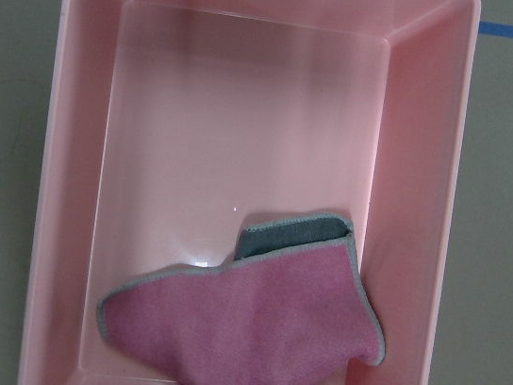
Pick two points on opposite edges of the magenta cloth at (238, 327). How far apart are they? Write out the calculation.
Actual span ≈ 19.6 cm
Opposite edges: (123, 350), (368, 302)
Span in pixels = √((368 − 123)² + (350 − 302)²) = 250 px
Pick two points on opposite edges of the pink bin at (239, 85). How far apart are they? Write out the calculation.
Actual span ≈ 24.6 cm
Opposite edges: (44, 153), (452, 203)
Span in pixels = √((452 − 44)² + (203 − 153)²) = 411 px
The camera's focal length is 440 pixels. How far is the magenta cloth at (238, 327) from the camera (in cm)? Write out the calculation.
Distance = focal length × actual span ÷ span in pixels = 440 × 19.6 ÷ 250 = 34.5 cm
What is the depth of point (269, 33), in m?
0.356
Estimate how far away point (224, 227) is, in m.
0.360
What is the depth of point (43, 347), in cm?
27.4
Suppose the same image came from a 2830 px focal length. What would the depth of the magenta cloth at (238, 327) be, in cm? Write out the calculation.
Distance = focal length × actual span ÷ span in pixels = 2830 × 19.6 ÷ 250 = 221.9 cm
